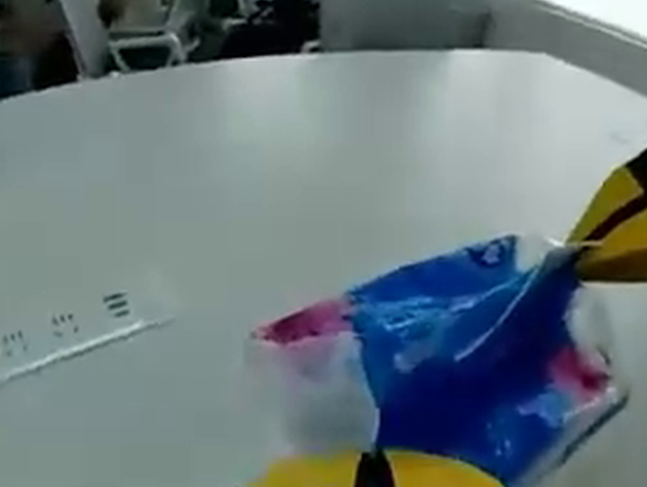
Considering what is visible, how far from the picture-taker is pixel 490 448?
155 mm

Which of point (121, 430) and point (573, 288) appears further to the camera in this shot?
point (121, 430)

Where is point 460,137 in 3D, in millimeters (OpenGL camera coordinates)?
(191, 148, -663)

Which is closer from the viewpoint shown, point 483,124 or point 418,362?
point 418,362

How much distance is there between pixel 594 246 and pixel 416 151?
1.475ft

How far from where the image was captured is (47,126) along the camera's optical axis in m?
0.631

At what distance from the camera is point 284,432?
28.7 cm

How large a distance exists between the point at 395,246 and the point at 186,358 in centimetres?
21.2

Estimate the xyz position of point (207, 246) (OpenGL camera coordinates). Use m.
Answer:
(-0.103, -0.004, -0.429)

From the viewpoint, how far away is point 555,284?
0.179 m

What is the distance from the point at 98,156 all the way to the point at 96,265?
216 millimetres

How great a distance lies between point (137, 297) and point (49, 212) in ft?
0.592

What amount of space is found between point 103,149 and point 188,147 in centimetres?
11.6

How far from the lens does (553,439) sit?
15.9cm

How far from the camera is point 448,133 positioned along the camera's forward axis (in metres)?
0.672

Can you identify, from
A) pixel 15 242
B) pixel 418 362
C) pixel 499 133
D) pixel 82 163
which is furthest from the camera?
pixel 499 133

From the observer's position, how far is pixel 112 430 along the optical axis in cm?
27.7

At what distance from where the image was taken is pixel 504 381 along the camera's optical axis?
166 millimetres

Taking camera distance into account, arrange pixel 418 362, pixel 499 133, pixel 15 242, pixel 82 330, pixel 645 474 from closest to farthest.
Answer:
pixel 418 362 < pixel 645 474 < pixel 82 330 < pixel 15 242 < pixel 499 133

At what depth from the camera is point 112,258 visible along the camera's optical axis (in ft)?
1.345

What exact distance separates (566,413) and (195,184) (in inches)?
17.23

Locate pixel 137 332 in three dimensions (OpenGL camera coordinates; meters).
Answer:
(-0.139, -0.066, -0.345)

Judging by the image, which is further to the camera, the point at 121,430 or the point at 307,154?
the point at 307,154
